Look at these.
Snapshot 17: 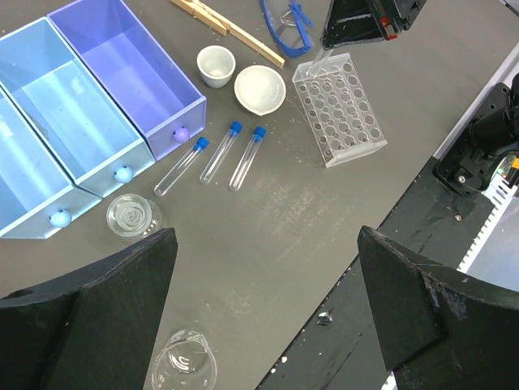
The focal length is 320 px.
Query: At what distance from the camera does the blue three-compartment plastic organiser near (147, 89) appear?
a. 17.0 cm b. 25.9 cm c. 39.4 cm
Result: c. 39.4 cm
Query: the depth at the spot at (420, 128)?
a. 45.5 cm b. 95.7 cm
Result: a. 45.5 cm
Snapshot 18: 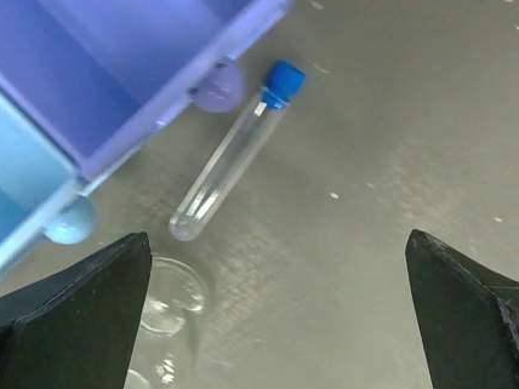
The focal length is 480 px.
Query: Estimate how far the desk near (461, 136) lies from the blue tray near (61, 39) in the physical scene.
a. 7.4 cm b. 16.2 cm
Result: b. 16.2 cm
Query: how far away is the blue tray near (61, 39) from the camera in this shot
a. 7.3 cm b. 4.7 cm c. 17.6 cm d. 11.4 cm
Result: c. 17.6 cm
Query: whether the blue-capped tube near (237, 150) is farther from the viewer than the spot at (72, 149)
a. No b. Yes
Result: b. Yes
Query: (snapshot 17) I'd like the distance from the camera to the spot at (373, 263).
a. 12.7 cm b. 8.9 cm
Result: a. 12.7 cm
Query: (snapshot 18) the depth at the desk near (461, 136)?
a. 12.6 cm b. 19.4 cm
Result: b. 19.4 cm
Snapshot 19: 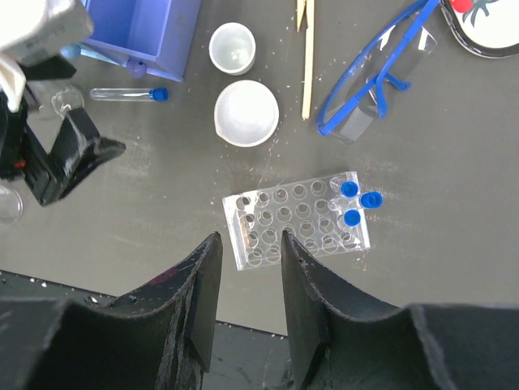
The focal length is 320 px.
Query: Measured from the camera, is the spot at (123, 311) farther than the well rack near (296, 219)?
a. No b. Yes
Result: a. No
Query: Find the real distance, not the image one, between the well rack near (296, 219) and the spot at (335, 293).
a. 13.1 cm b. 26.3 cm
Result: b. 26.3 cm
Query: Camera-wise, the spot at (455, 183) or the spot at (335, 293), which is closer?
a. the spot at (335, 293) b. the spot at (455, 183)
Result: a. the spot at (335, 293)
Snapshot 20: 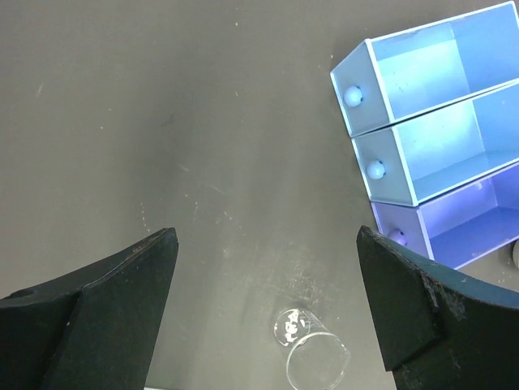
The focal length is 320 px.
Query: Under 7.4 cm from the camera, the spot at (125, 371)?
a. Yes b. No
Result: b. No
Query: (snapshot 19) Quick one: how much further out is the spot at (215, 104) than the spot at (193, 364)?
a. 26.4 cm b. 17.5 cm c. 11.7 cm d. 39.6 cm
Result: a. 26.4 cm
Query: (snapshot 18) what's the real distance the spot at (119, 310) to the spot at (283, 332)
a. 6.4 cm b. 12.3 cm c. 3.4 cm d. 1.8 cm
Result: b. 12.3 cm
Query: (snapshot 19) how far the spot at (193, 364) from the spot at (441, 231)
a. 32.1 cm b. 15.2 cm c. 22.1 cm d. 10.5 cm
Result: a. 32.1 cm
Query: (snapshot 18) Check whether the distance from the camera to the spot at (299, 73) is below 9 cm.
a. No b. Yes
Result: a. No
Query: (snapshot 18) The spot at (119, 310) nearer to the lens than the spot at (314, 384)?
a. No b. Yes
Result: b. Yes
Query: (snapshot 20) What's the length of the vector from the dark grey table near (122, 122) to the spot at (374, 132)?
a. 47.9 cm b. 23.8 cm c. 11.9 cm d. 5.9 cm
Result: b. 23.8 cm
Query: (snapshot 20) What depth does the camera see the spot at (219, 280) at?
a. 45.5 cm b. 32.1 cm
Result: b. 32.1 cm
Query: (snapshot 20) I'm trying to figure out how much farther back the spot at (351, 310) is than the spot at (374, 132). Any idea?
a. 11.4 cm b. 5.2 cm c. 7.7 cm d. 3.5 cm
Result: b. 5.2 cm
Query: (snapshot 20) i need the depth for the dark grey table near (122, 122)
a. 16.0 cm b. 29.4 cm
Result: b. 29.4 cm
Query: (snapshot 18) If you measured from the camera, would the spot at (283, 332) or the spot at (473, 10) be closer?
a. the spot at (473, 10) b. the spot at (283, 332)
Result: a. the spot at (473, 10)
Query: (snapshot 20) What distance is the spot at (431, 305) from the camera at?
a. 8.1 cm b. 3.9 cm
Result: a. 8.1 cm
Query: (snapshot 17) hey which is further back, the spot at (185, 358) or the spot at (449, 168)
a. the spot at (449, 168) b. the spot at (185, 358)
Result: a. the spot at (449, 168)
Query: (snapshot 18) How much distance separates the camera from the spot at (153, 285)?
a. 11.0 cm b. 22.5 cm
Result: b. 22.5 cm
